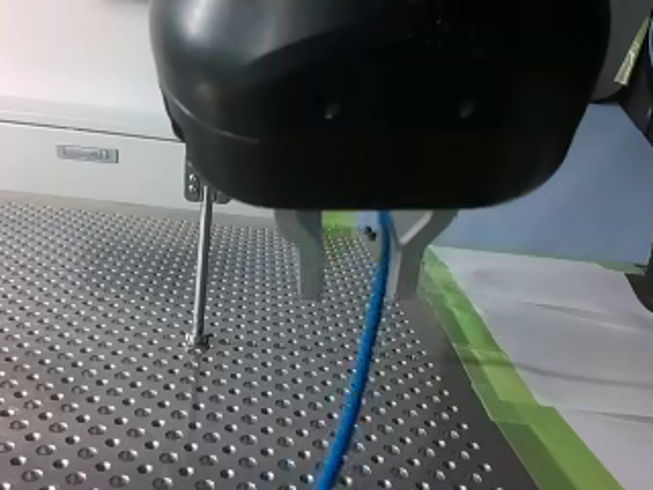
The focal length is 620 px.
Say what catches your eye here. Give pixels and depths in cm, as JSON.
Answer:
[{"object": "small plate", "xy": [86, 152], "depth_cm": 122.0}]

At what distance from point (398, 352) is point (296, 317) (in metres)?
0.089

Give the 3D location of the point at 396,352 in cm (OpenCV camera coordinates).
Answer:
(5.4, 8.2, 47.5)

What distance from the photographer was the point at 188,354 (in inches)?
16.57

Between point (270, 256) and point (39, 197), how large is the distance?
32.4 centimetres

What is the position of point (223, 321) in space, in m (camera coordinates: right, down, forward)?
(-0.081, 0.060, 0.484)

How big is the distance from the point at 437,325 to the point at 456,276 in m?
0.166

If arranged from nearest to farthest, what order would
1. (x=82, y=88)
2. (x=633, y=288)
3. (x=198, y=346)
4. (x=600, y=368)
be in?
(x=198, y=346) → (x=600, y=368) → (x=633, y=288) → (x=82, y=88)

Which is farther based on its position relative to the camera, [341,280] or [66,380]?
[341,280]

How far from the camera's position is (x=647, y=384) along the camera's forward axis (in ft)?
1.622

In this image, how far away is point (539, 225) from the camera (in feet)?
3.341

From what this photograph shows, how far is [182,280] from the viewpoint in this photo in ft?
1.826

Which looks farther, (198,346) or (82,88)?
(82,88)

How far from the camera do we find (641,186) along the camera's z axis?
1.072 m

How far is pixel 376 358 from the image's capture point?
455mm

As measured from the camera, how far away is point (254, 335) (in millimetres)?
464

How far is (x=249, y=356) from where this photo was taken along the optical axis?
1.425ft

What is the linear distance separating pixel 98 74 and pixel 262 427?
1282 millimetres
